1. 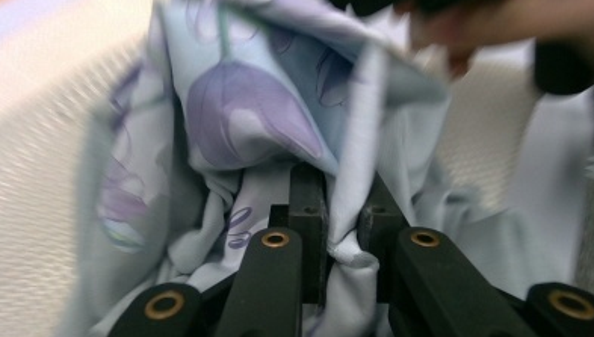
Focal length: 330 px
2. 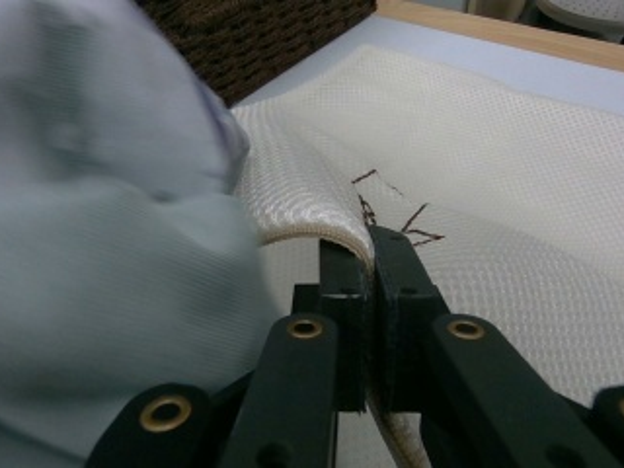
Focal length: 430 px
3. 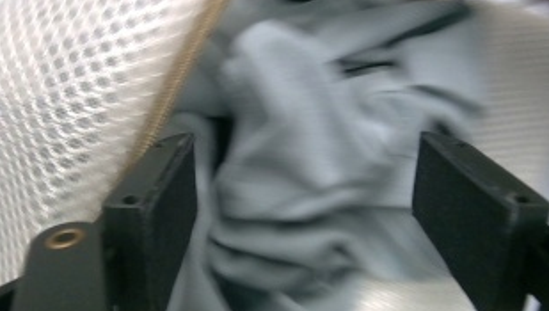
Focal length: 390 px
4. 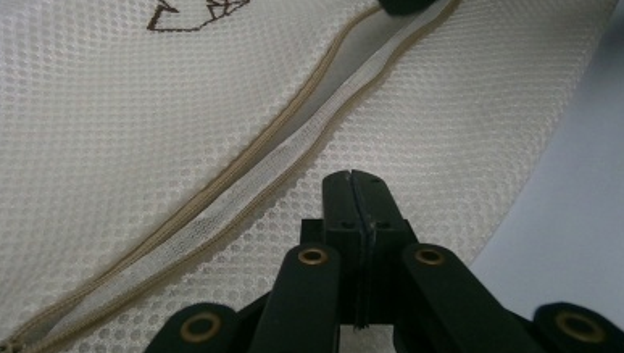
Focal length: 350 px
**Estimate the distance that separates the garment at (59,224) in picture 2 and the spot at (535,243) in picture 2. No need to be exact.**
21 centimeters

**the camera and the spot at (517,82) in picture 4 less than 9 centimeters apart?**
No

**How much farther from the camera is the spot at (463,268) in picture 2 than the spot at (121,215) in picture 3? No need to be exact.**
13 centimeters

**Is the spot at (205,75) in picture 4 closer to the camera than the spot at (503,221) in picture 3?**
No

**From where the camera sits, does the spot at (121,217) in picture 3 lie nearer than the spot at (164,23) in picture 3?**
Yes

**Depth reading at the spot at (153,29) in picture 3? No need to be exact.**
11 centimeters

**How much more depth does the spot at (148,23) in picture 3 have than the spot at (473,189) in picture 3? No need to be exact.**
3 centimeters

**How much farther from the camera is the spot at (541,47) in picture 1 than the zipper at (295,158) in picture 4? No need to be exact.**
3 centimeters

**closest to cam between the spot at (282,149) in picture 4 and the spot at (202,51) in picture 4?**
The spot at (282,149) in picture 4

